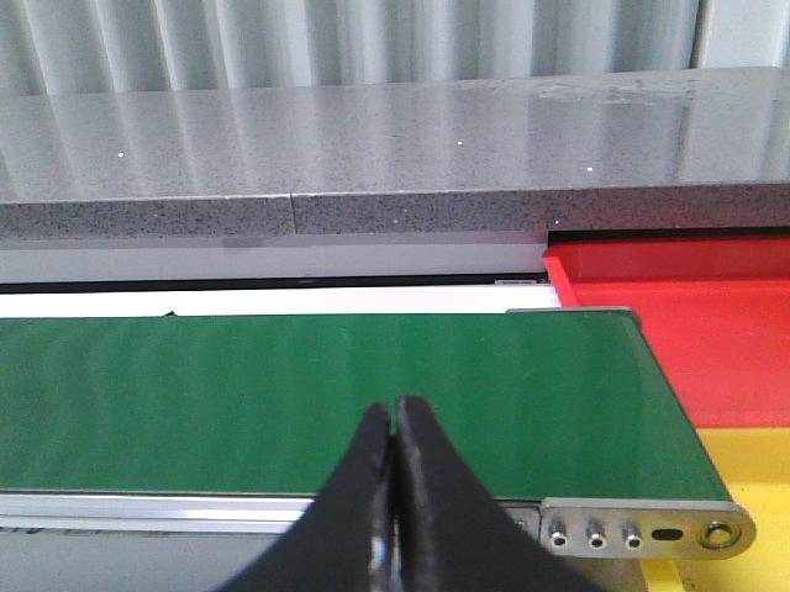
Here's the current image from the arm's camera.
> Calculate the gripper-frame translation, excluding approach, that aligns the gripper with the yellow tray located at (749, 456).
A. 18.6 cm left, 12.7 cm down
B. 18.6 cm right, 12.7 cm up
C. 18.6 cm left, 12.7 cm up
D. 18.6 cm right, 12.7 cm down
D
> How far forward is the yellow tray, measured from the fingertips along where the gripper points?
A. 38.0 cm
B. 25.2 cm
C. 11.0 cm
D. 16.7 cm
D
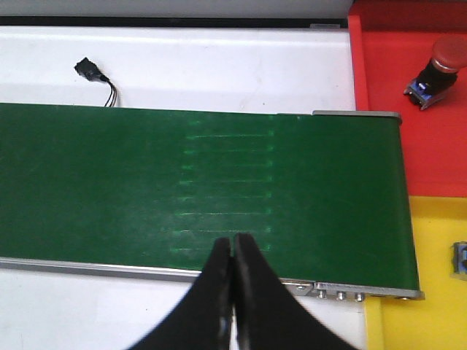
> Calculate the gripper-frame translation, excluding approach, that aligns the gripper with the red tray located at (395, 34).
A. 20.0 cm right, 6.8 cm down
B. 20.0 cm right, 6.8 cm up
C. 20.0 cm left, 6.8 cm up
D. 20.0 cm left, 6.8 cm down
B
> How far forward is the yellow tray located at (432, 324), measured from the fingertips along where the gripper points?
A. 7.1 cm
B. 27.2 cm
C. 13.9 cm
C
